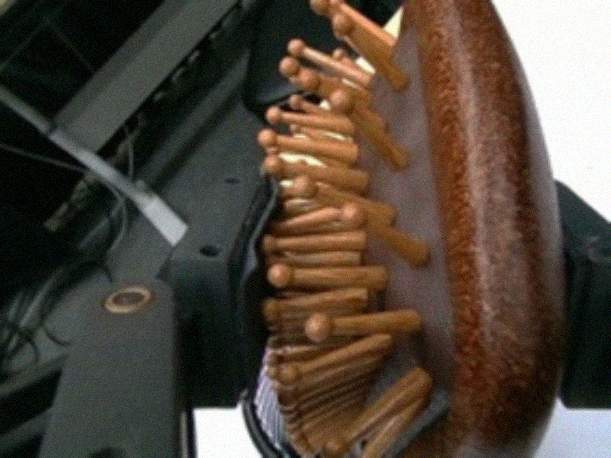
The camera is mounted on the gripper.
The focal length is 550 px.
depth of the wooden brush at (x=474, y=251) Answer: 0.07 metres.
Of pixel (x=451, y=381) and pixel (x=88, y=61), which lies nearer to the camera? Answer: Pixel (x=451, y=381).
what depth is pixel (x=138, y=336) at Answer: 0.07 metres.
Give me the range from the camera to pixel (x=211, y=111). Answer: 1.87 metres.
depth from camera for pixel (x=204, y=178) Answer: 1.67 metres.
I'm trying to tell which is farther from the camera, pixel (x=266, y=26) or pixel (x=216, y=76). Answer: Pixel (x=216, y=76).
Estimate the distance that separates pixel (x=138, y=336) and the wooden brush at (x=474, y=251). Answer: 0.04 metres.
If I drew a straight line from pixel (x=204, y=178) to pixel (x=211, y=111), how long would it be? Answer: 0.32 metres.
